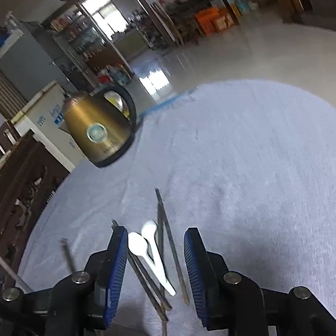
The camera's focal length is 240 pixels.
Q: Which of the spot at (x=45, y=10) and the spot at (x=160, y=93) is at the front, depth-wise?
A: The spot at (x=160, y=93)
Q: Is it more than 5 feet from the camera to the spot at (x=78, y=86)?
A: Yep
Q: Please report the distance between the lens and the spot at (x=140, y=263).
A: Approx. 1.2 feet
